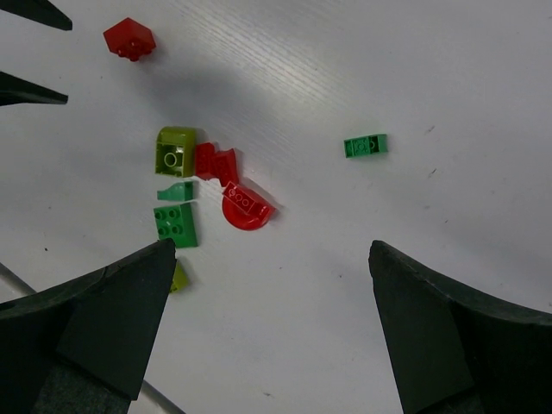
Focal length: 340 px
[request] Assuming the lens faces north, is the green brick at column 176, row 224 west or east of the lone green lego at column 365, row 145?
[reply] west
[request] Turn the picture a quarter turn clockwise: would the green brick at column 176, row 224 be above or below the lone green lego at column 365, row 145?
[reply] above
